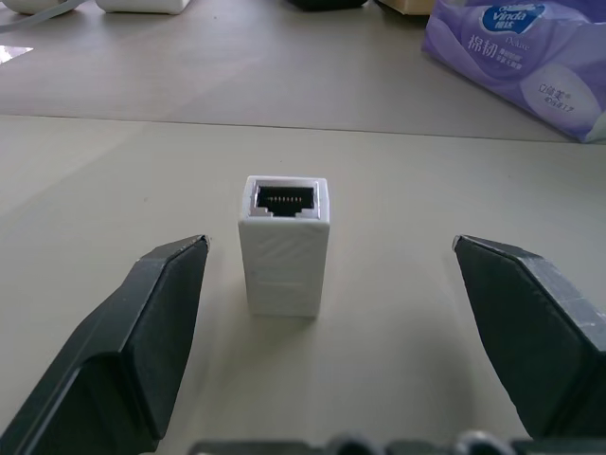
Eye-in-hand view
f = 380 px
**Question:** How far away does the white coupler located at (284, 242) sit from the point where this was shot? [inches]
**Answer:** 4

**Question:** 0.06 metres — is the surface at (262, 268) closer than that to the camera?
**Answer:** Nope

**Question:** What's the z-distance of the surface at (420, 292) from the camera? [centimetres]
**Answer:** 11

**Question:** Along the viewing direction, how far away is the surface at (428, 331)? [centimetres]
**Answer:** 10

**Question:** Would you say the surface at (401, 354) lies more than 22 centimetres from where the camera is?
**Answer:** Nope

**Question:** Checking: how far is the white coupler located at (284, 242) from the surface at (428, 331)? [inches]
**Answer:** 2

